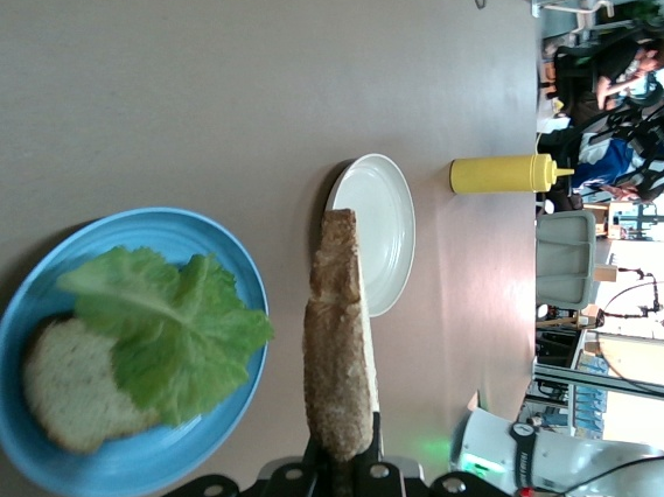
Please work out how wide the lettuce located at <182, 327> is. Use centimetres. 10.4 cm
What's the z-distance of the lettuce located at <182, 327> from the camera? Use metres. 0.321 m
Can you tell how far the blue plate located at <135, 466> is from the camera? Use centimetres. 31.9 cm
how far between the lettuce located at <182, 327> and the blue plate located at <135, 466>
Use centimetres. 10.4 cm
